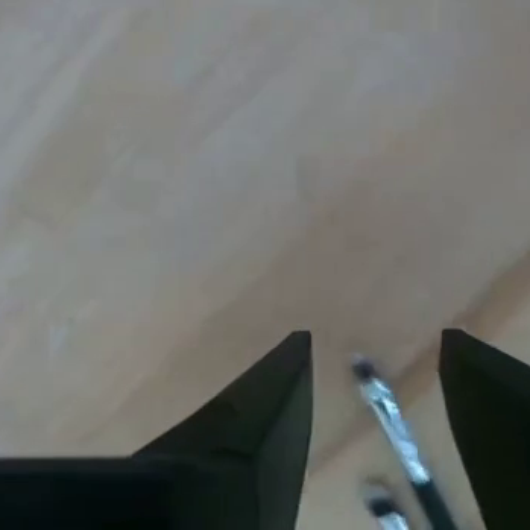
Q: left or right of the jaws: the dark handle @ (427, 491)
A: right
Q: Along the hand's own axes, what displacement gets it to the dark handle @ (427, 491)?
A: 17 mm right, then 47 mm down, then 6 mm forward
